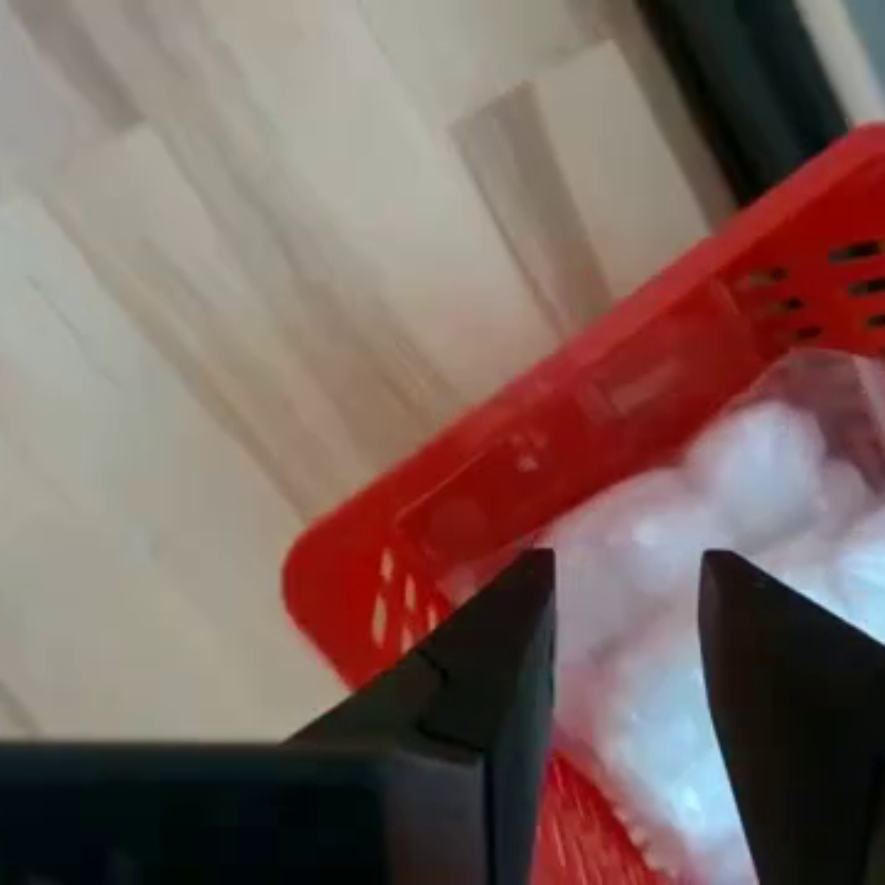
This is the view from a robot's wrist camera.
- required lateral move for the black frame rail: right
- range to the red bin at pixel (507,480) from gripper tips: 2.4 in
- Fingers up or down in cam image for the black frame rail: up
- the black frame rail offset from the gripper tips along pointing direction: 3.0 in
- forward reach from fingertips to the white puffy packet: 0.9 in
